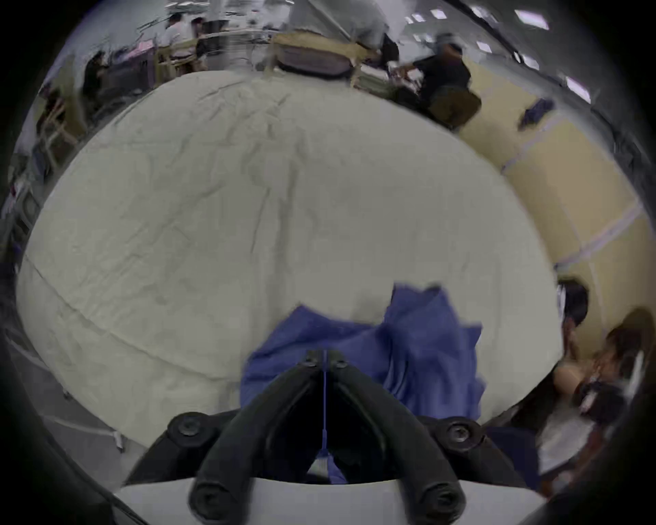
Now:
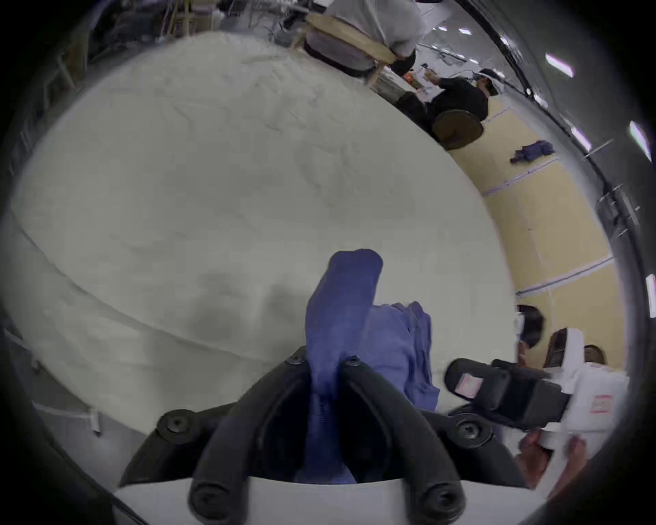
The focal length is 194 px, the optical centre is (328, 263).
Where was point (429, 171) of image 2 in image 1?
[422, 146]
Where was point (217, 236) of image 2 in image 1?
[157, 248]
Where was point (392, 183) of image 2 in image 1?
[365, 161]
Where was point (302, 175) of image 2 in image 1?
[244, 175]
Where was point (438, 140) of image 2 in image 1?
[440, 123]
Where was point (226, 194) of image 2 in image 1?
[169, 209]
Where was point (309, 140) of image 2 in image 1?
[259, 141]
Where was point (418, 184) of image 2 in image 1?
[406, 158]
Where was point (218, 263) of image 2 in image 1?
[156, 272]
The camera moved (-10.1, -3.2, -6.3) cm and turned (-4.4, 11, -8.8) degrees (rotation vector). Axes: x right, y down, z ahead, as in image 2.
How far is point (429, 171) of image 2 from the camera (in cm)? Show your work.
In image 1: (422, 146)
Lens distortion: too large to triangulate
Depth ≈ 54.8 cm
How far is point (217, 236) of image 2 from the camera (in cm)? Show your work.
In image 1: (157, 248)
Lens distortion: too large to triangulate
Depth ≈ 19.0 cm
